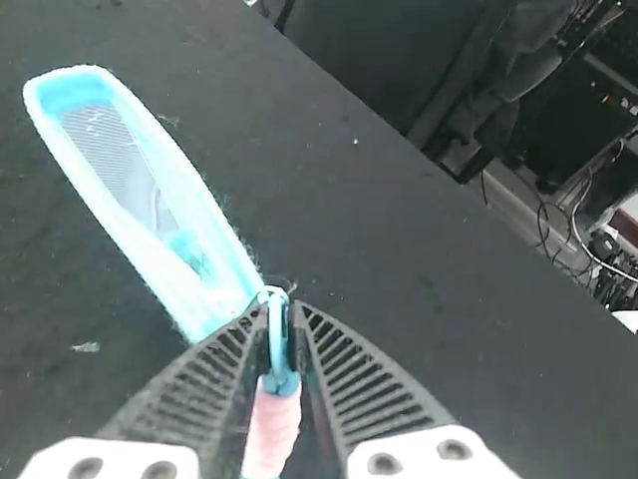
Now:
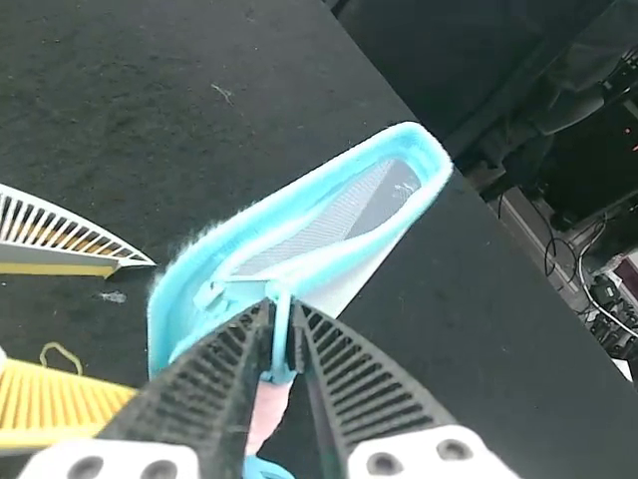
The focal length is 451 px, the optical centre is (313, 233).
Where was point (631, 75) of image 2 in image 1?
[584, 28]
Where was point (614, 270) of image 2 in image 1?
[609, 223]
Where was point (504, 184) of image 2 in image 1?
[482, 158]
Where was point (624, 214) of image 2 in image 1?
[607, 165]
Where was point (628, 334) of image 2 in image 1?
[635, 284]
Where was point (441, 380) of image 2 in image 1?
[439, 367]
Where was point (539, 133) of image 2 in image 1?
[503, 101]
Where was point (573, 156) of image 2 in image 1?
[546, 118]
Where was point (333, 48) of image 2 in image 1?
[275, 56]
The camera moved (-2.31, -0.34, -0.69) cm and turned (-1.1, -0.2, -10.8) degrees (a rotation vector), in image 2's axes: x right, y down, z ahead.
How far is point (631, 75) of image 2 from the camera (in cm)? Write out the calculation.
Same point in image 1: (584, 28)
Lens distortion: small
Without the rotation = (584, 28) rotated by (1.1, 0.2, 10.8) degrees = (623, 72)
Shift in x = 623 − 631 = -8 px, too small to triangulate
Depth ≈ 107.6 cm
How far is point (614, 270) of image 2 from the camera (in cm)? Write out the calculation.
Same point in image 1: (609, 223)
Lens distortion: small
Without the rotation = (609, 223) rotated by (1.1, 0.2, 10.8) degrees = (609, 270)
Shift in x = 609 − 614 = -5 px, too small to triangulate
Depth ≈ 153.7 cm
